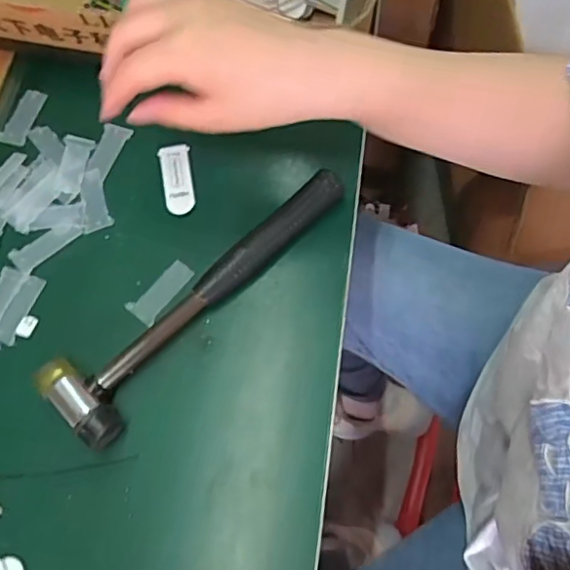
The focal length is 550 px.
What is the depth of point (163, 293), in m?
0.37
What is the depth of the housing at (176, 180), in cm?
40.2
